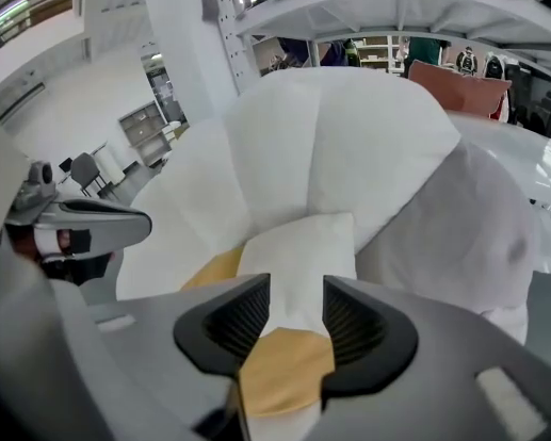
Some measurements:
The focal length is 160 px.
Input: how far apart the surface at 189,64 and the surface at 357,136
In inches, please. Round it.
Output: The direct distance between the surface at 189,64 and the surface at 357,136 works out to 20 inches.
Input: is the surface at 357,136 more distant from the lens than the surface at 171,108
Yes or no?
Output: no
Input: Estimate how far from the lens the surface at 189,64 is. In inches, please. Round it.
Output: The z-distance from the camera to the surface at 189,64 is 12 inches.
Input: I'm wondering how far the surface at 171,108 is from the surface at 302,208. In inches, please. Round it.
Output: In the real scene, the surface at 302,208 and the surface at 171,108 are separated by 213 inches, point to point.
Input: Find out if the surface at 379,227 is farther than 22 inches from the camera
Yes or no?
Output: no
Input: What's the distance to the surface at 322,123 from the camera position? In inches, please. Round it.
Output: In camera coordinates, the surface at 322,123 has a depth of 9 inches.
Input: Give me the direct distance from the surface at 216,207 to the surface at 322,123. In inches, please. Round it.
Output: The surface at 216,207 and the surface at 322,123 are 12 inches apart.
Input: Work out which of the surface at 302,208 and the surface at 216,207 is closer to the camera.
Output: For the surface at 302,208 versus the surface at 216,207, closer to the camera is the surface at 302,208.
